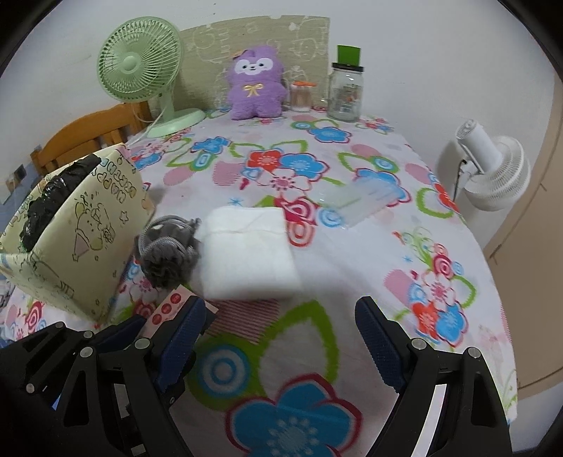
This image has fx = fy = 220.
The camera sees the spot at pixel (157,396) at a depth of 1.8 inches.
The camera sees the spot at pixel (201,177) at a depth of 10.9 inches.
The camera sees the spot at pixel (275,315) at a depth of 6.0 inches.
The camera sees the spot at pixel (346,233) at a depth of 8.0 inches.
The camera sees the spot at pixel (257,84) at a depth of 15.4 inches.
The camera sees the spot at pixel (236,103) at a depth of 16.3 inches.
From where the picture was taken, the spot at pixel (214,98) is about 20.4 inches away.
